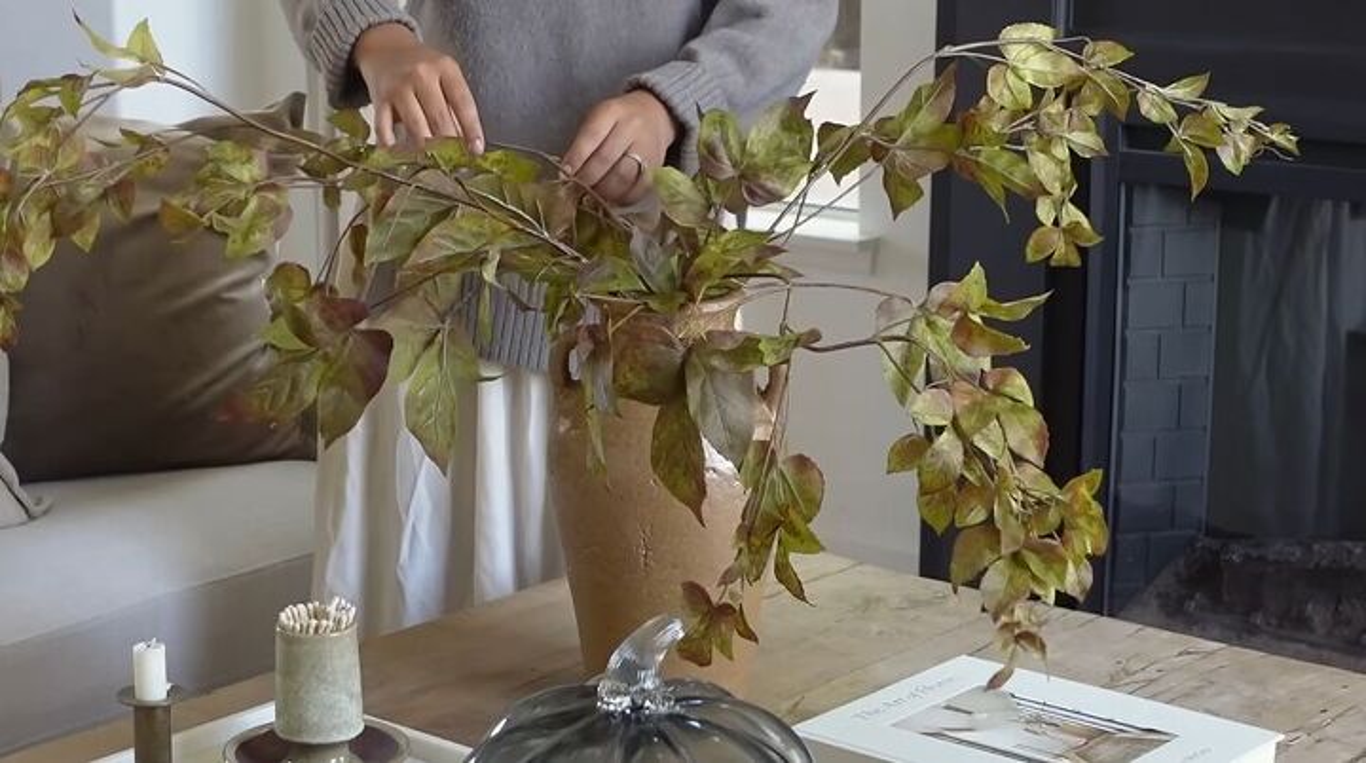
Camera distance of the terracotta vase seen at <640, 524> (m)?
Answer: ~3.42 m
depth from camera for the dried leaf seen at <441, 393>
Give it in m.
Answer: ~2.76 m
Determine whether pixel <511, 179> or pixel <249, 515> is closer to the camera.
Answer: Pixel <511, 179>
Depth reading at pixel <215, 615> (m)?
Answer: ~4.80 m
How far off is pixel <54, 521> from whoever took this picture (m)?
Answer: ~4.99 m
